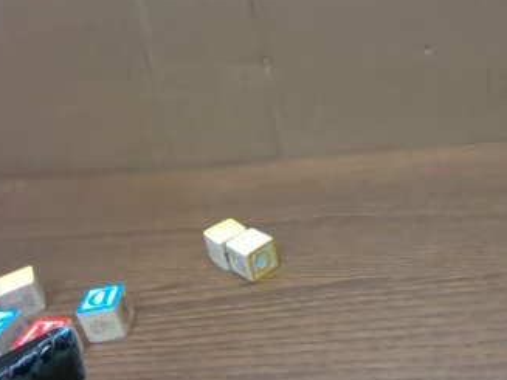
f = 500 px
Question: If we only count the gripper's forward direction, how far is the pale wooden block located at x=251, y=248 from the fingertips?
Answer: It's 287 mm.

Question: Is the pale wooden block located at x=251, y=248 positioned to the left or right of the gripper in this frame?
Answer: It's left for the pale wooden block located at x=251, y=248.

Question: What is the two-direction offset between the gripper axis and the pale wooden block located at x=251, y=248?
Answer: The sideways and vertical offset from the gripper's axis to the pale wooden block located at x=251, y=248 is 60 mm to the left and 164 mm down.

